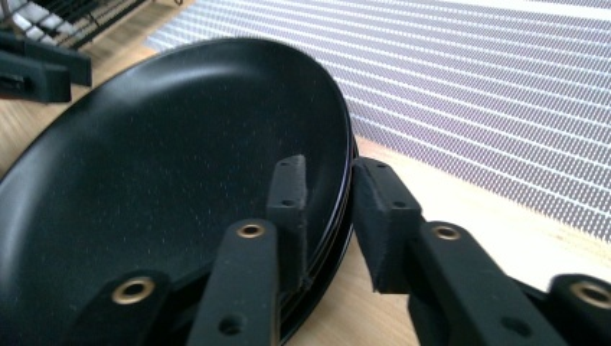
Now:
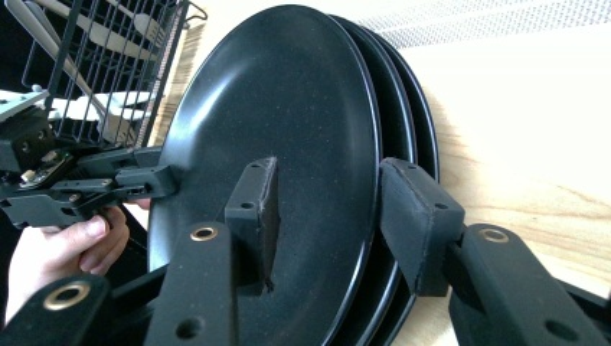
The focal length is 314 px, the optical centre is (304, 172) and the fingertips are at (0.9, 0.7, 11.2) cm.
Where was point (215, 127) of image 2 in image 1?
[163, 107]
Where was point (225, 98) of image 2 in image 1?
[189, 87]
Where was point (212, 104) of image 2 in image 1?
[172, 84]
